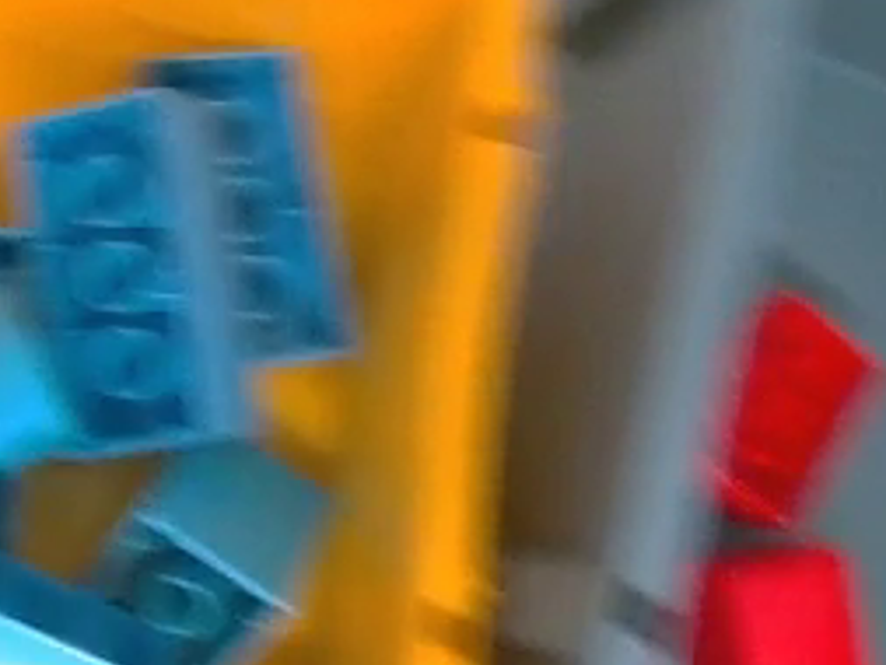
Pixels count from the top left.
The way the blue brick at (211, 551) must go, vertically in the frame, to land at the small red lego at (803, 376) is up.
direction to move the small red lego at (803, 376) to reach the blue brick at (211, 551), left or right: left
